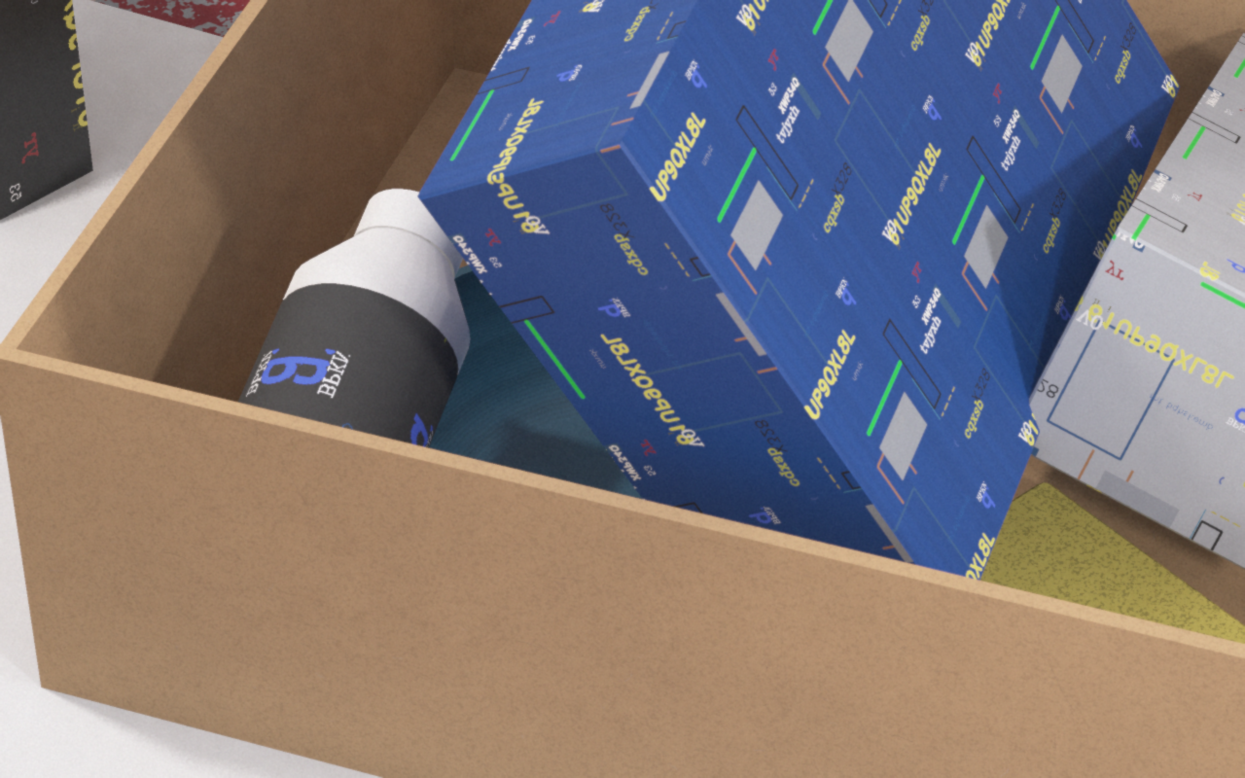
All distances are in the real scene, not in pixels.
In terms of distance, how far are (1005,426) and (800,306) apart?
0.089 meters

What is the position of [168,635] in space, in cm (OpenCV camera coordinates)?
(-12.0, 6.5, 105.6)

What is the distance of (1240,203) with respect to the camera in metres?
1.054

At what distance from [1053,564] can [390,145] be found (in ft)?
0.926

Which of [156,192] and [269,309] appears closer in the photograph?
[156,192]

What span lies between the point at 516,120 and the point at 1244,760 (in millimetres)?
231

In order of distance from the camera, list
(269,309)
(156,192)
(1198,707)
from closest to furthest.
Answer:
(1198,707) → (156,192) → (269,309)

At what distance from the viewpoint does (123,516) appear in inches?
40.62

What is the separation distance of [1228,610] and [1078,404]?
10.6 cm

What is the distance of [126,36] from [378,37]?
0.427 ft

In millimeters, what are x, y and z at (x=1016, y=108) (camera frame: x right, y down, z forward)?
(104, -74, 1055)

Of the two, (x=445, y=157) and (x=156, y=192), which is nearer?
(x=445, y=157)

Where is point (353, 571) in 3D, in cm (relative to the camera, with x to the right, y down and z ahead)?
(-6.8, 4.6, 101.4)

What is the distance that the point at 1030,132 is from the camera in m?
1.059

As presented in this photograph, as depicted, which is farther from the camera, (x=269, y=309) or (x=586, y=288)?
(x=269, y=309)

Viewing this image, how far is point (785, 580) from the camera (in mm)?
962

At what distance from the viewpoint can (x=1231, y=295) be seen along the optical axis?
1.006 m

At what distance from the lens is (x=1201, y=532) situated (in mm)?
1031

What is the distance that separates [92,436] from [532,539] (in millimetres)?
120

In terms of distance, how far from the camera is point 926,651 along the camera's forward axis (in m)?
0.961

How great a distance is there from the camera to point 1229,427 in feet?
3.341

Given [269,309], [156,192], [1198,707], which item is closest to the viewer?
[1198,707]

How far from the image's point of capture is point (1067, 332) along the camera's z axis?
1.023m
